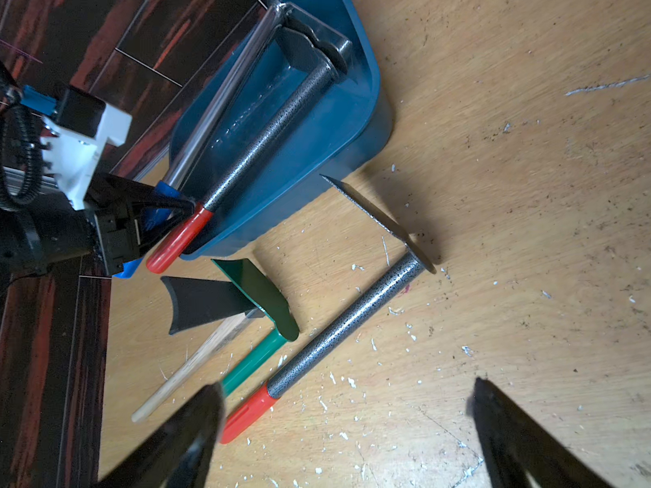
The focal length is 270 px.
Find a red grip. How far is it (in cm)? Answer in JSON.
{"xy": [165, 256], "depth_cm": 36.2}
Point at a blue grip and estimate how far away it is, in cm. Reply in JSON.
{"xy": [157, 216], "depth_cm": 30.5}
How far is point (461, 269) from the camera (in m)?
0.25
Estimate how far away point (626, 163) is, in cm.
19.8
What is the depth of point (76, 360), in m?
0.65
